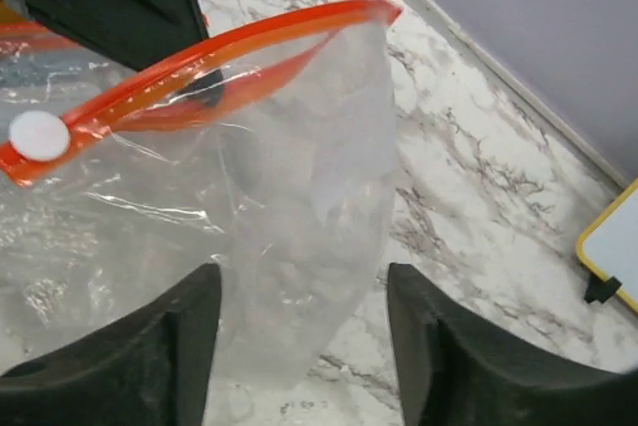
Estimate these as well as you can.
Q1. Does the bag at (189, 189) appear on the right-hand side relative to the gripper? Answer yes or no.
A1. no

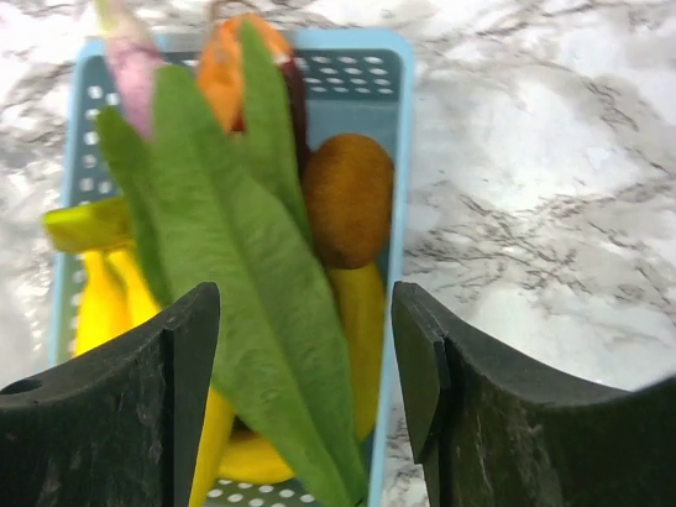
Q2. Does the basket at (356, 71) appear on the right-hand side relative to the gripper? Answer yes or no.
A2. yes

